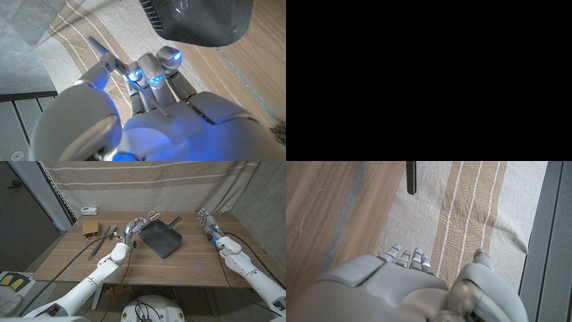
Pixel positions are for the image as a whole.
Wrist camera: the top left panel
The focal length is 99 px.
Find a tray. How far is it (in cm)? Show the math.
Location: (201, 22)
Edge pixels: (150, 23), (249, 23)
Span in the image = 249 - 150 = 99 px
Actual span ≈ 20.5 cm
Depth = focal length * actual span / span in the image = 99 * 20.5 / 99 = 20.5 cm
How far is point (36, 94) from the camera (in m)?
1.290
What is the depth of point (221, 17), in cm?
17.5
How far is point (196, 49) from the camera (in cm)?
35.1
